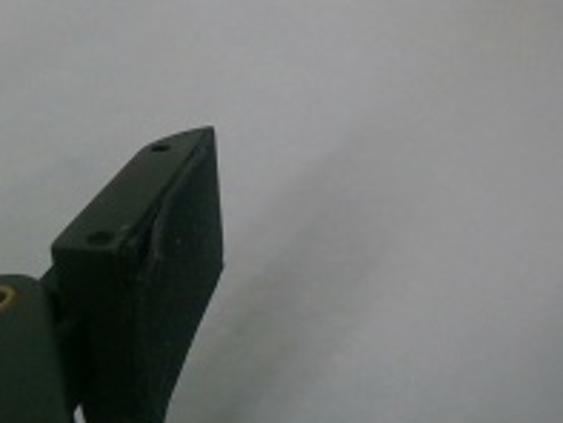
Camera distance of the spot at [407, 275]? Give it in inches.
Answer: Around 6.1 in
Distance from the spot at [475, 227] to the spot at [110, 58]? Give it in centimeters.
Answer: Around 10.6 cm
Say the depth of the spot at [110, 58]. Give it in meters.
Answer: Around 0.165 m
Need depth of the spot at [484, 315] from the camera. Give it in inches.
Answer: Around 6.0 in
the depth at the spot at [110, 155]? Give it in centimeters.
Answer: Around 15.4 cm
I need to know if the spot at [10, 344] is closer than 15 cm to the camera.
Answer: Yes
